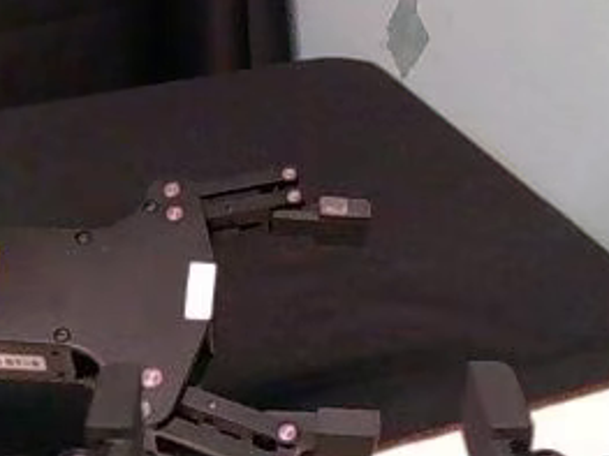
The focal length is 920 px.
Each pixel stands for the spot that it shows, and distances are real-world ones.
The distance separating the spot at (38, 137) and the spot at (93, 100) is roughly 0.07 m.
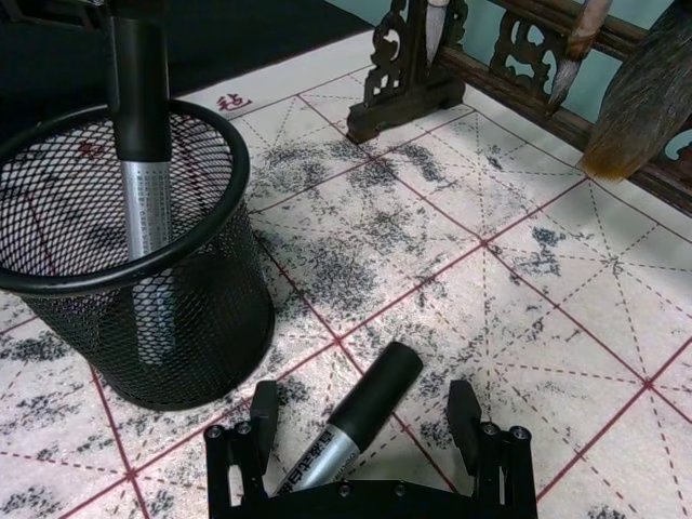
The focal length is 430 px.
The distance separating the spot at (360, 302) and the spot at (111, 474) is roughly 0.12 m.
